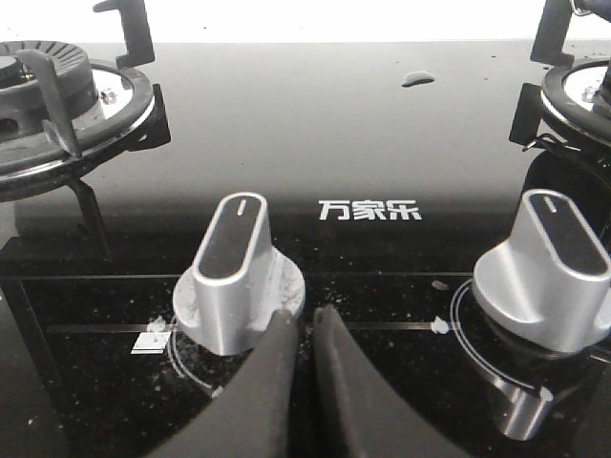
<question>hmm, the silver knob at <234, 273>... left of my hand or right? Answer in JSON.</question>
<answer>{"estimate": "left"}</answer>
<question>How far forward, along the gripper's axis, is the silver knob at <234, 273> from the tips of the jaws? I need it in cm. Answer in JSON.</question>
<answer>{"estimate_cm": 1.4}</answer>
